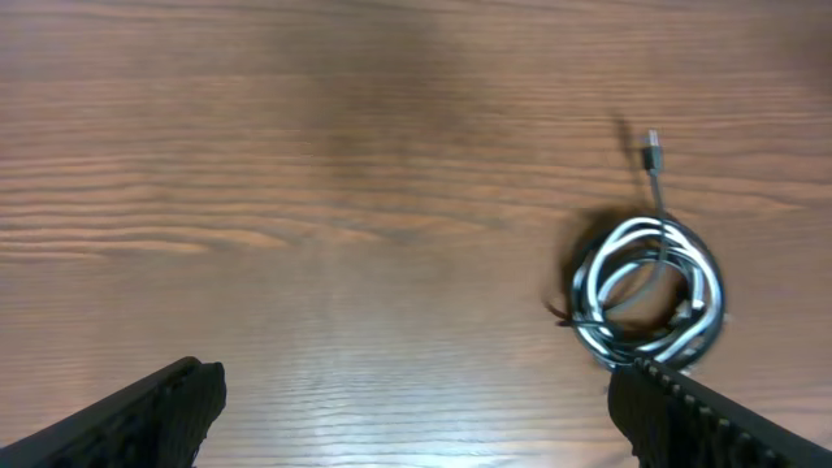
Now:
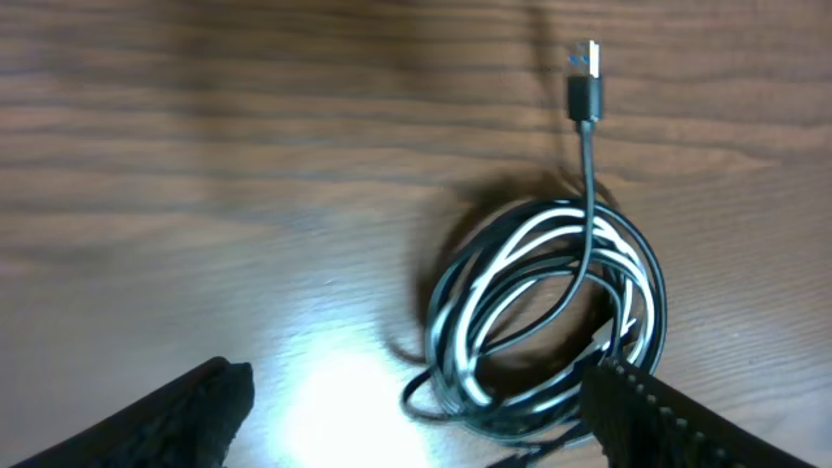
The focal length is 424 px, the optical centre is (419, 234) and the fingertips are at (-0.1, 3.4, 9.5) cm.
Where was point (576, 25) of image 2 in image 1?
[644, 127]
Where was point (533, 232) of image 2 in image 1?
[627, 230]
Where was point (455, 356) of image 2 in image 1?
[589, 295]
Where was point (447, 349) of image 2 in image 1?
[583, 293]
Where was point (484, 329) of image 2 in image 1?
[604, 289]
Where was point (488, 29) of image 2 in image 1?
[593, 130]
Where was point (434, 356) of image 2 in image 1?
[575, 302]
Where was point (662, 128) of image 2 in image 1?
[708, 182]
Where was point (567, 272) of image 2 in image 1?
[653, 259]
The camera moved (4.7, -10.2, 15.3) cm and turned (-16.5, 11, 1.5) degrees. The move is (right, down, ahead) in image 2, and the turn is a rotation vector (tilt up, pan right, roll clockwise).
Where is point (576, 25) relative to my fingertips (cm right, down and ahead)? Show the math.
In image 1: (644, 127)
Lens distortion: small
With the camera's turn undone = (644, 127) rotated by (16.5, -11, -1.5) degrees = (563, -7)
Disparity in y = -7 - 25 = -32 px
Pixels from centre = -7 - 234 = -241 px
Depth = (focal length × move down - pixels from centre × move ahead) / disparity = (424 × (-10.2) - (-241) × 15.3) / (-32) = (-4324.8 - (-3687.3)) / (-32) = -637.5 / (-32) = 19.9 cm
Right of the camera = (x - centre x) × depth / focal length = (576 - 419) × 19.9 / 424 = 7.4 cm
Down from the camera = (y - centre y) × depth / focal length = (25 - 234) × 19.9 / 424 = -9.8 cm
Offset = (right, down, depth) - fingertips = (7.4, -9.8, 19.9) - (-0.1, 3.4, 9.5) = (7.5, -13.2, 10.4) cm
Between the fingers? no
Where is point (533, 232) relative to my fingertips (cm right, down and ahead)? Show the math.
In image 1: (627, 230)
Lens distortion: small
With the camera's turn undone = (627, 230) rotated by (16.5, -11, -1.5) degrees = (538, 104)
Disparity in y = 104 - 232 = -128 px
Pixels from centre = 104 - 234 = -130 px
Depth = (focal length × move down - pixels from centre × move ahead) / disparity = (424 × (-10.2) - (-130) × 15.3) / (-128) = (-4324.8 - (-1989)) / (-128) = -2335.8 / (-128) = 18.2 cm
Right of the camera = (x - centre x) × depth / focal length = (533 - 419) × 18.2 / 424 = 4.9 cm
Down from the camera = (y - centre y) × depth / focal length = (232 - 234) × 18.2 / 424 = -0.1 cm
Offset = (right, down, depth) - fingertips = (4.9, -0.1, 18.2) - (-0.1, 3.4, 9.5) = (5.0, -3.5, 8.7) cm
Between the fingers? no
